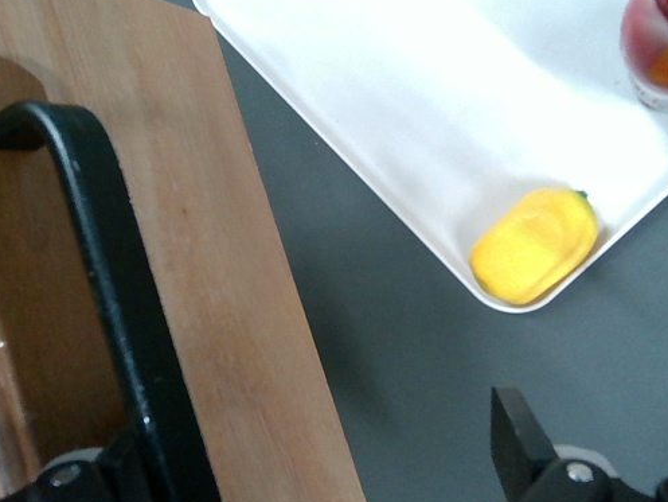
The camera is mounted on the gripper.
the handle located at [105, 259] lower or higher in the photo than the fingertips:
higher
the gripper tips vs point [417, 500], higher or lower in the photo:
higher
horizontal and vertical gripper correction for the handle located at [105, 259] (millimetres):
47 left, 50 up
